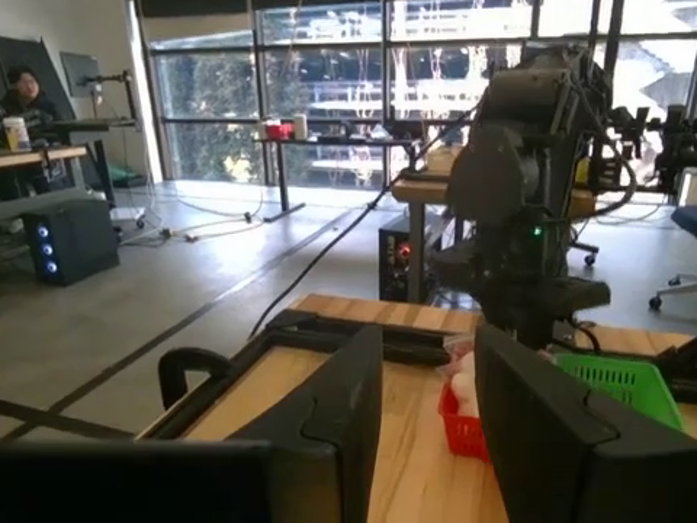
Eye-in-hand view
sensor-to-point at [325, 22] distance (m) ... 4.62
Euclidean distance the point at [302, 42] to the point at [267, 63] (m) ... 0.44
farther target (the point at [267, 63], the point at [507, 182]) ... point at [267, 63]
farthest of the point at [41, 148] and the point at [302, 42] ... point at [302, 42]
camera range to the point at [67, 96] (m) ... 4.02
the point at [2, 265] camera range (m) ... 3.86
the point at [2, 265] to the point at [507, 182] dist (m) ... 4.48
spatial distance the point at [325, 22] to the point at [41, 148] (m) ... 2.73
